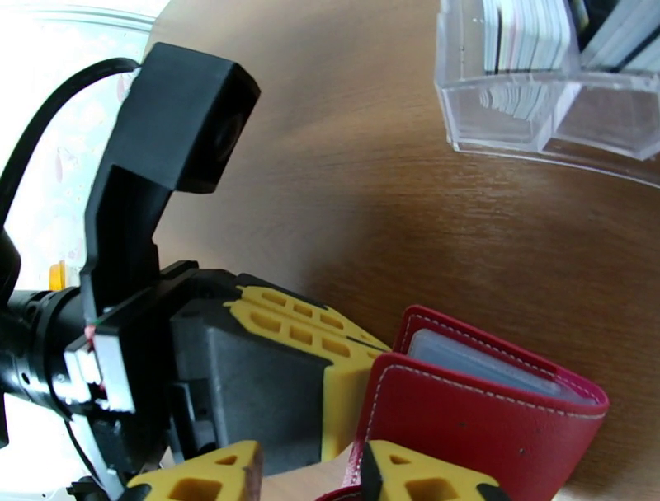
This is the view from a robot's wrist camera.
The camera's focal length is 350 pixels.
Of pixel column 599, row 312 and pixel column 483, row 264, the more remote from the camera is pixel column 483, row 264.
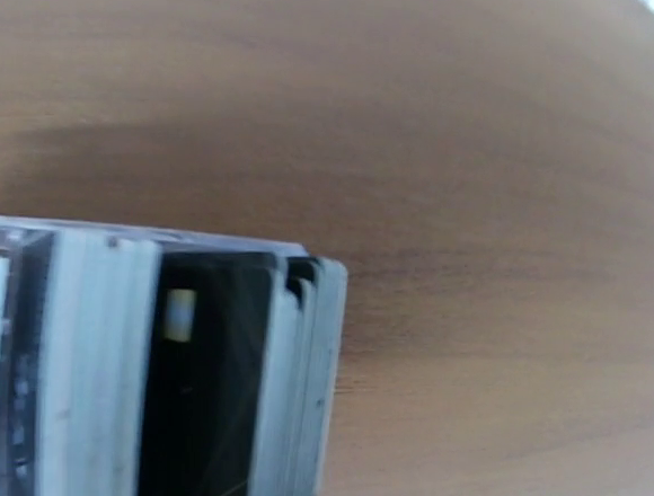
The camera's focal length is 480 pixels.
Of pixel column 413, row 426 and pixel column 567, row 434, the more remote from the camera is pixel column 567, row 434.
